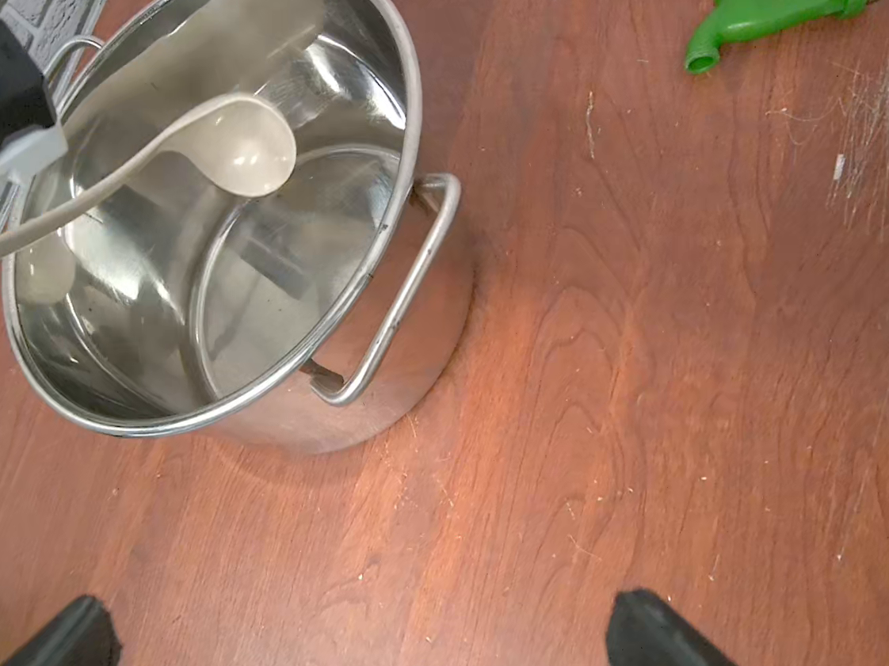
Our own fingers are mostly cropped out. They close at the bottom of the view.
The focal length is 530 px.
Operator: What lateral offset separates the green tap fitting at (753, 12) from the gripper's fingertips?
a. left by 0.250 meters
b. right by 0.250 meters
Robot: b
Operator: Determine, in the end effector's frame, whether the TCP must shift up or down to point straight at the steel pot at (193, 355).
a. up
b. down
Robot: b
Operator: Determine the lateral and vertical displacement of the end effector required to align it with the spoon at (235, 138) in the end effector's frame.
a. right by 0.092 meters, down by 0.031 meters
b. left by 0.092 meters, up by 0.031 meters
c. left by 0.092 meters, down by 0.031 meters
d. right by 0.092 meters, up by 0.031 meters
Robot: b
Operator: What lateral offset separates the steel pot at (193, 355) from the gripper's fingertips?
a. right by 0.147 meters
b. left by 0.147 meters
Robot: b
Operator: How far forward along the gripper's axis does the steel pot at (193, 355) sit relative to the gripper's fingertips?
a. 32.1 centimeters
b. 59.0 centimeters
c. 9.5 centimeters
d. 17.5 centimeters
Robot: a
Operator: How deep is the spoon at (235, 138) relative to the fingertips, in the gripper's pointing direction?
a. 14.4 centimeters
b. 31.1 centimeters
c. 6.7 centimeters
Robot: b
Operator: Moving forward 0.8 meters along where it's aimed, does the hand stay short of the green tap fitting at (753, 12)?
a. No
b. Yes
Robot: a
